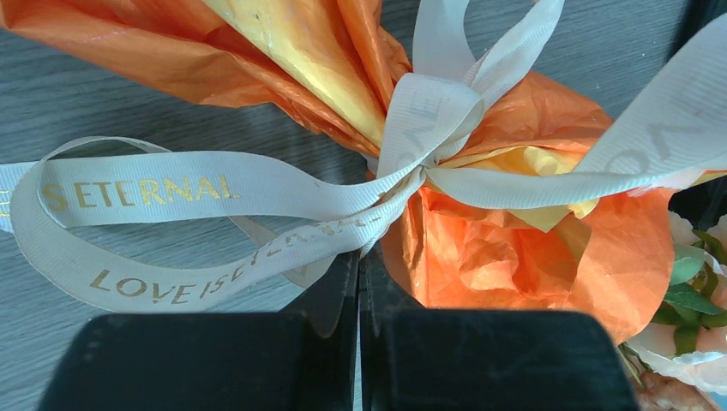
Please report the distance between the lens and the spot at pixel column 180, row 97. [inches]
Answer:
5.1 inches
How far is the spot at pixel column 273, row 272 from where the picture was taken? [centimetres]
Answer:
12.1 centimetres
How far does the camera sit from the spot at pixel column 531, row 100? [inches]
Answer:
5.7 inches
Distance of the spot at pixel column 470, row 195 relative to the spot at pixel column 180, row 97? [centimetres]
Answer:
10.4 centimetres
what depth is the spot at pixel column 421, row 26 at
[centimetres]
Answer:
15.8 centimetres
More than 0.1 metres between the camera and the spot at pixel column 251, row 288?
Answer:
yes
